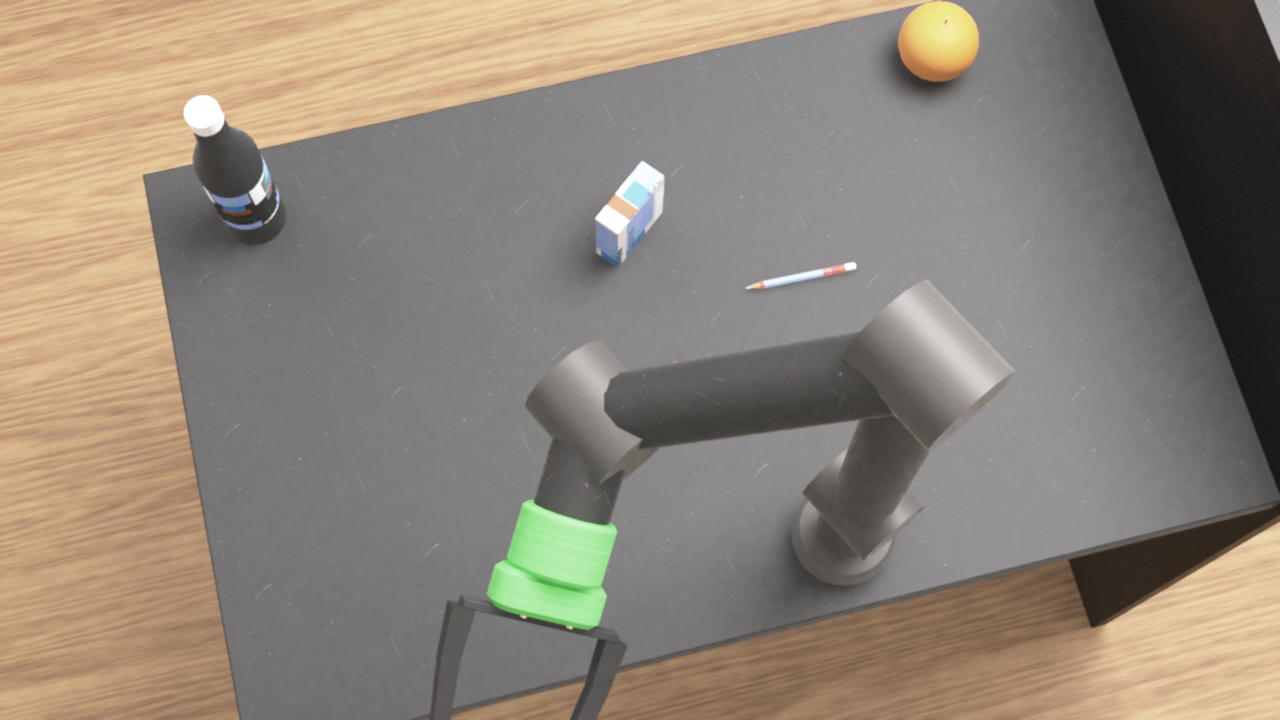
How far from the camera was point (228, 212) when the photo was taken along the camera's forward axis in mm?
1595

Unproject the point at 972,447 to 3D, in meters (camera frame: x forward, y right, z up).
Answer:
(1.617, 0.315, -0.083)

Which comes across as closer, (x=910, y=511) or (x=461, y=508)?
(x=910, y=511)

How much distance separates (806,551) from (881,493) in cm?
27.8

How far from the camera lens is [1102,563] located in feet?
7.05

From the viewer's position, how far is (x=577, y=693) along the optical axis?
7.283 ft

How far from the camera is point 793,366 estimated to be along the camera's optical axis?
1.06 m

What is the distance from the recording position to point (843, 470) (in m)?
1.33

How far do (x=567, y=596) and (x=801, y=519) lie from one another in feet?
1.47

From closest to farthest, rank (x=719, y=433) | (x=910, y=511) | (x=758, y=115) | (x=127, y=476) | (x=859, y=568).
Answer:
(x=719, y=433) → (x=910, y=511) → (x=859, y=568) → (x=758, y=115) → (x=127, y=476)

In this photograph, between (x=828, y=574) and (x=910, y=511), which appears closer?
(x=910, y=511)

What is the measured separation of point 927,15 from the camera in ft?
5.51

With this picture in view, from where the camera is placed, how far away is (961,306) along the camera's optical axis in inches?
65.39

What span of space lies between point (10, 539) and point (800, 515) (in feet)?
4.00

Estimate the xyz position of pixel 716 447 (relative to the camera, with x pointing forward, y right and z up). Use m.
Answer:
(1.613, 0.072, -0.083)

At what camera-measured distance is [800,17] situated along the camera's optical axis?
2531 mm

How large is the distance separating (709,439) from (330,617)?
582 millimetres
